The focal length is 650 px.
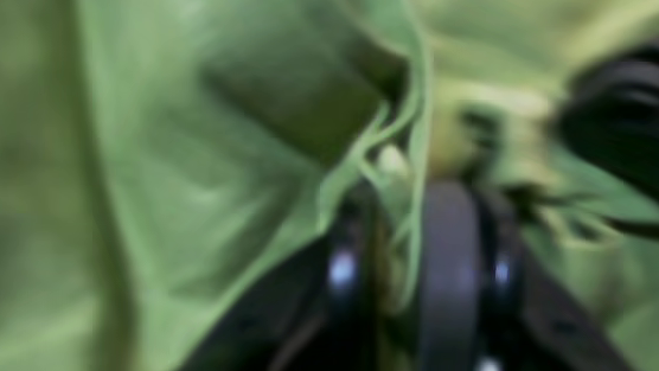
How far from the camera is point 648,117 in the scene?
0.159m

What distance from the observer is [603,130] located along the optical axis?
6.54 inches

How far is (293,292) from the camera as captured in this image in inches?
3.68

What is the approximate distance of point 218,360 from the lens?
7.9cm

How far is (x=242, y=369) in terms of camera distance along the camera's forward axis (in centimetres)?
7.8
